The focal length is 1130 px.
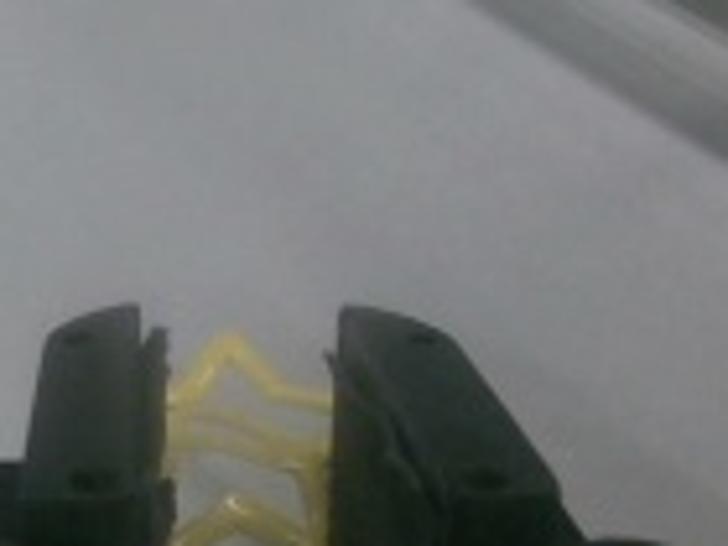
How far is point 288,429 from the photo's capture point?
127mm

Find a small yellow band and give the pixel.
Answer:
(236,465)

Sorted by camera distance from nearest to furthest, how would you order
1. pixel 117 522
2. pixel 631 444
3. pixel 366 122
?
pixel 117 522, pixel 631 444, pixel 366 122

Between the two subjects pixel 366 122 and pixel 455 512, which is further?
pixel 366 122

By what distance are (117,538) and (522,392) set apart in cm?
8.0

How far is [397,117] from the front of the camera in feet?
0.57

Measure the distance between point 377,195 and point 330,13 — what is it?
0.128 feet

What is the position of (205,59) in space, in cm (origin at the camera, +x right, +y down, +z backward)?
(-2.6, -3.4, -18.1)

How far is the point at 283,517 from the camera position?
11.7 cm

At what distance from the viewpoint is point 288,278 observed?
155mm

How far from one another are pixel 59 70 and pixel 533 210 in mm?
78

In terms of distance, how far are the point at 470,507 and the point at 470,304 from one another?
0.265 ft

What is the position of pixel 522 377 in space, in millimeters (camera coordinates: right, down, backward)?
(19, 13, -146)

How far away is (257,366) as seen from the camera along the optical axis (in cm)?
13.7

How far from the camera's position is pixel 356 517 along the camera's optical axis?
0.09 m

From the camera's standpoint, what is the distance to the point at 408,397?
0.09 m

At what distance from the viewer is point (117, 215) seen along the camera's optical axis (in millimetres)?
162

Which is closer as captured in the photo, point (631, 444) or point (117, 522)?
point (117, 522)
